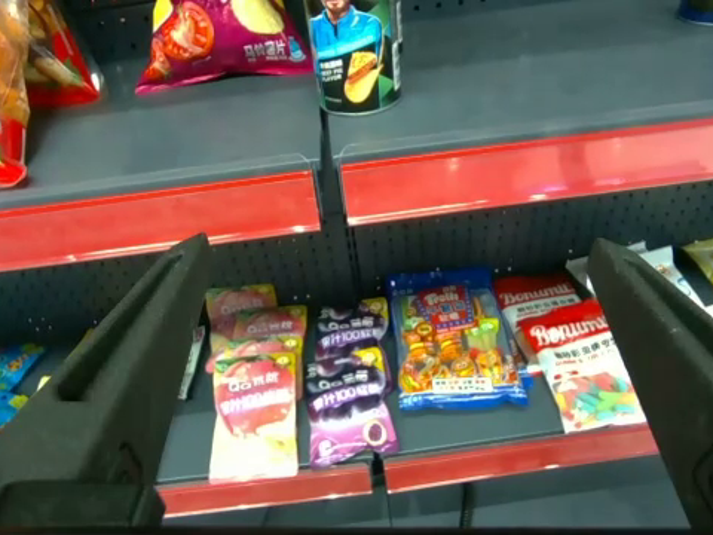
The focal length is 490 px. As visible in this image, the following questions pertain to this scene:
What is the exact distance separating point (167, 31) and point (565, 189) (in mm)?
377

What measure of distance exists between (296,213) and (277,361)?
1.263 ft

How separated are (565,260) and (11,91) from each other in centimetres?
75.0

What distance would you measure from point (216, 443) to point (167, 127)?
40.1 centimetres

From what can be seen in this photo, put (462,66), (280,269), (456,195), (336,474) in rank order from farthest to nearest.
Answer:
1. (280,269)
2. (336,474)
3. (462,66)
4. (456,195)

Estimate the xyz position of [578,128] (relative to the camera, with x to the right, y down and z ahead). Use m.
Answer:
(0.145, -0.090, 0.314)

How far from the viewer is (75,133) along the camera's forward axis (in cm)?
42.4

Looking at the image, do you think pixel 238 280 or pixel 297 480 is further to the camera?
pixel 238 280

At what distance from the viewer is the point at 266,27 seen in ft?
1.393

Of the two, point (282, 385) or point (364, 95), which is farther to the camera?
point (282, 385)

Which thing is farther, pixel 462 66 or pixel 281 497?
pixel 281 497

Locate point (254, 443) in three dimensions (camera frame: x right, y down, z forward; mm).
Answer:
(-127, 221, 608)

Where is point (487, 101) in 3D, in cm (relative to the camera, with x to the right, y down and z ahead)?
(10.0, -12.5, 36.8)

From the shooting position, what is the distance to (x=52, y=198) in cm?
33.9

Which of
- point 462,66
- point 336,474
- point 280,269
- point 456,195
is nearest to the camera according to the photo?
point 456,195

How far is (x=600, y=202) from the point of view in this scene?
0.744m

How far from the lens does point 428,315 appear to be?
70.0cm

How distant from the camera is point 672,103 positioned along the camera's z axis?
0.330m

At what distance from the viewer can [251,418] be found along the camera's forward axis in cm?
62.5

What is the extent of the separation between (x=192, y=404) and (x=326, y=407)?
0.202 meters

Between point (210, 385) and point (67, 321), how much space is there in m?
0.326

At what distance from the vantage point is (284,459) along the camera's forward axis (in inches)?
23.35

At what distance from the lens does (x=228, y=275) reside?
0.774m
